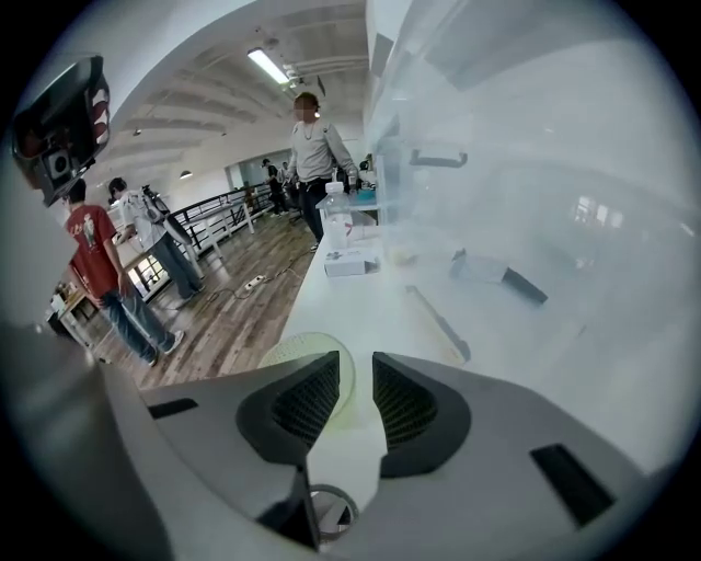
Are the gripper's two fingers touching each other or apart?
The two fingers are apart, with a gap between them.
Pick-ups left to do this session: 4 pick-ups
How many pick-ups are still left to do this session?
There are 4 pick-ups left to do this session.
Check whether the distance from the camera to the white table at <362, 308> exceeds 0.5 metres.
Nope.
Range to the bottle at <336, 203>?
0.35 metres.
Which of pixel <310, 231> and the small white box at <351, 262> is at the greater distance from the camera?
Pixel <310, 231>.
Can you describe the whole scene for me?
A gripper with two dark, textured fingers is held over a white surface with a few items on it, including a clear bottle and a small box. Behind it is a large room with a wood-look floor, a dark railing and several people standing around. A bright ceiling light shines overhead.
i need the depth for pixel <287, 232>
2.97 metres.
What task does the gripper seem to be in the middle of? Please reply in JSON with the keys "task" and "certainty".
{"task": "possibly reaching toward a pale round object on a white surface", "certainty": "low"}
